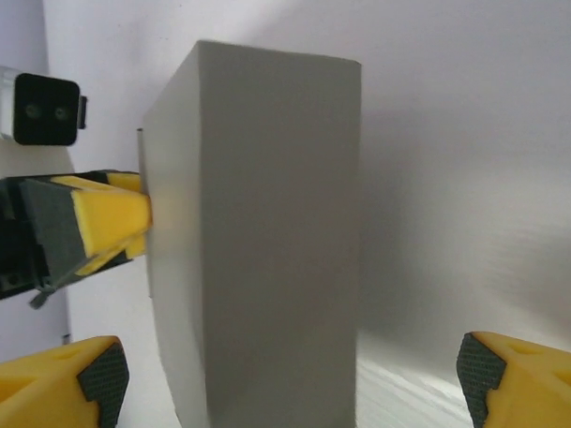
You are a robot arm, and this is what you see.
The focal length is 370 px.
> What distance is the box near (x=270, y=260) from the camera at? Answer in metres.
0.078
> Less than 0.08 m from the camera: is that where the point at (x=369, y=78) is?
No
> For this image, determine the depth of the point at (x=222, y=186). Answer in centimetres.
7.2
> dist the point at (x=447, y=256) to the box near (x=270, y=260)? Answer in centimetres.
6.8
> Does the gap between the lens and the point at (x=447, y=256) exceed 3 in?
Yes
